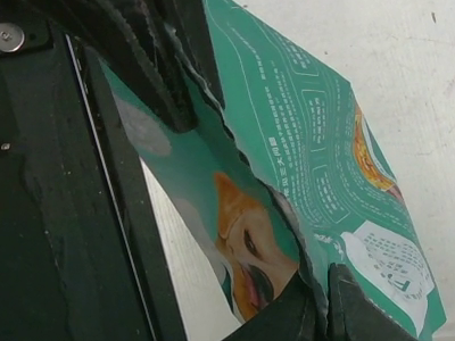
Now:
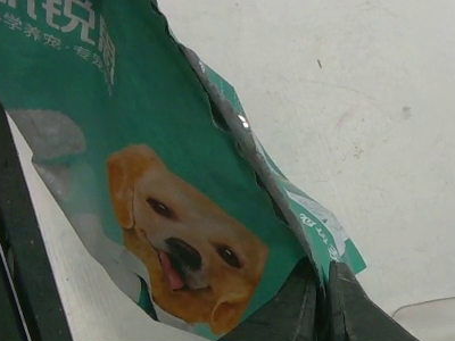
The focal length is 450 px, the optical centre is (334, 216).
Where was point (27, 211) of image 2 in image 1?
[138, 174]
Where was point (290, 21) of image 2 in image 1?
out of view
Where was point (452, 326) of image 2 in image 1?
out of view
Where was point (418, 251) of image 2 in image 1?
out of view
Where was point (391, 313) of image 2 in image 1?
out of view
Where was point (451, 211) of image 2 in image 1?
out of view
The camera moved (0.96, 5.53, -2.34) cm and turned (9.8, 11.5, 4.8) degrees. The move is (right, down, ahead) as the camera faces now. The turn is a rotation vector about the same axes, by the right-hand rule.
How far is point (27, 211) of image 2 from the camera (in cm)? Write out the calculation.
In image 1: (138, 174)
Lens distortion: small
With the camera's turn undone = (138, 174) rotated by (-9.8, -11.5, -4.8) degrees = (18, 274)
Disparity in y = 274 − 211 = 63 px
Pixels from centre = 274 − 216 = 58 px
Depth = (focal length × move down − pixels from centre × move ahead) / disparity = (450 × 5.53 − 58 × (-2.34)) / 63 = (2488.5 − (-135.72)) / 63 = 2624.22 / 63 = 41.7 cm
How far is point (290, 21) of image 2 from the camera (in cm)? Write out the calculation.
In image 1: out of view, so can't triangulate
Depth by eye ≈ 57.0 cm
